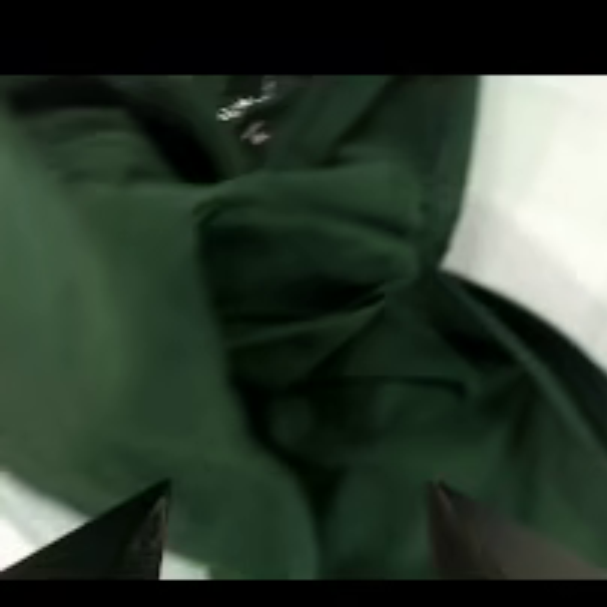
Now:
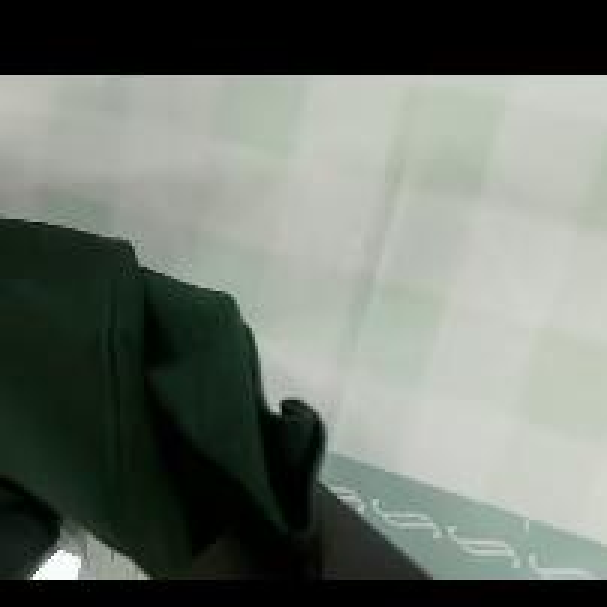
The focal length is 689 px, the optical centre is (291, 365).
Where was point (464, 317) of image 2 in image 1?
out of view
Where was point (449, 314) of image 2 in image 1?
out of view
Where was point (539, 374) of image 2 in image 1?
out of view
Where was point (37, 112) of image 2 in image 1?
out of view
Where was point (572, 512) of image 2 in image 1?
out of view
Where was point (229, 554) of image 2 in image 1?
on the gripper
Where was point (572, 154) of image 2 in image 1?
out of view
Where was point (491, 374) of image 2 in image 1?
out of view
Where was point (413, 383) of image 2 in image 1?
out of view
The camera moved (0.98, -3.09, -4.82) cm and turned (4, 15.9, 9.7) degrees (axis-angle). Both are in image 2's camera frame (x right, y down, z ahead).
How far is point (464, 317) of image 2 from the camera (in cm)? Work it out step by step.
Same point in image 1: out of view, so can't triangulate
Estimated depth ≈ 28.5 cm
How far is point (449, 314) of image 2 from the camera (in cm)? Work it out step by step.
Same point in image 1: out of view, so can't triangulate
Estimated depth ≈ 28.6 cm
